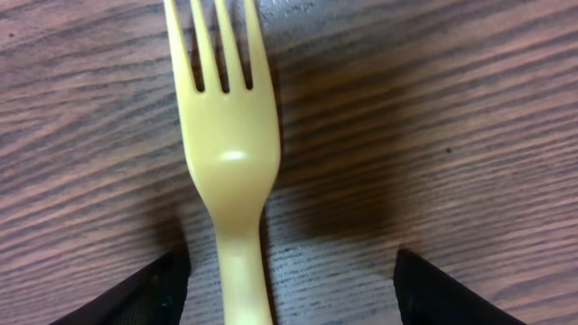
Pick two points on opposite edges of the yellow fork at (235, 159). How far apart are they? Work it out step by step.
Physical size ~ 2.5 cm
Opposite edges: (188, 166), (279, 153)
Size in pixels = sqrt((279 - 188)**2 + (166 - 153)**2) = 92 px
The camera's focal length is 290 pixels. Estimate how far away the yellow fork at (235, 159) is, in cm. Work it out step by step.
Depth = focal length * physical size / size in pixels = 290 * 2.5 / 92 = 7.9 cm
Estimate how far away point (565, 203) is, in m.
0.09
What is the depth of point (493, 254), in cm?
9.4
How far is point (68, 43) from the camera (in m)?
0.07
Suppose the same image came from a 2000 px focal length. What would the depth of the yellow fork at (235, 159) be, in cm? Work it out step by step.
Depth = focal length * physical size / size in pixels = 2000 * 2.5 / 92 = 54.3 cm
